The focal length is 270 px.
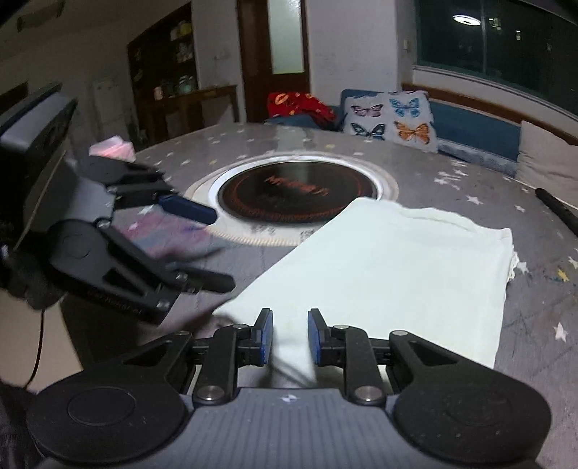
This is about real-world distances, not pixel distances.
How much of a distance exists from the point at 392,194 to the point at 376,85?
1933 millimetres

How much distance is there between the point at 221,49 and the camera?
2.345 m

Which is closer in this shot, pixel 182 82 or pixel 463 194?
pixel 463 194

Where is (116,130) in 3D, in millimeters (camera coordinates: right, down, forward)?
(-3095, -2132, 3680)

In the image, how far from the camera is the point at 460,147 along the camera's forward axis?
1456 millimetres

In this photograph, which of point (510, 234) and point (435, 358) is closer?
point (435, 358)

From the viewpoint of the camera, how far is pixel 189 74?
2906 millimetres

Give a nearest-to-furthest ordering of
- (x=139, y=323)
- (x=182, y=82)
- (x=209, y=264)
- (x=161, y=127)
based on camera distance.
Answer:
(x=139, y=323)
(x=209, y=264)
(x=182, y=82)
(x=161, y=127)

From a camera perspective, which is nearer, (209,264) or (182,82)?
(209,264)

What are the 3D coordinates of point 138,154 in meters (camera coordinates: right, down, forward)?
(-0.443, -0.279, 0.655)

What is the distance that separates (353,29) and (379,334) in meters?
2.322

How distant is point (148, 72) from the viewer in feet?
11.074

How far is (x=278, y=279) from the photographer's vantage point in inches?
7.51

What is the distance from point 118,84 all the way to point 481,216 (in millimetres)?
5341

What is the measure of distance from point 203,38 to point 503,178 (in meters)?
3.442

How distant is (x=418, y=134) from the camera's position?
1.412 m

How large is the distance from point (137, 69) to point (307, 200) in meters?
5.261

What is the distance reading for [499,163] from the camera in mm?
1311

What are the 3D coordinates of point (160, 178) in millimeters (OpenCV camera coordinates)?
(-119, -65, 219)

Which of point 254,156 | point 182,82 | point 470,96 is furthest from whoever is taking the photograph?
point 182,82

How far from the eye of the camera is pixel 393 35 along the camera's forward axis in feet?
4.626

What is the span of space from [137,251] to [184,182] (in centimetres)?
32.3

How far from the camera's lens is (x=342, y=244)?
0.237 m
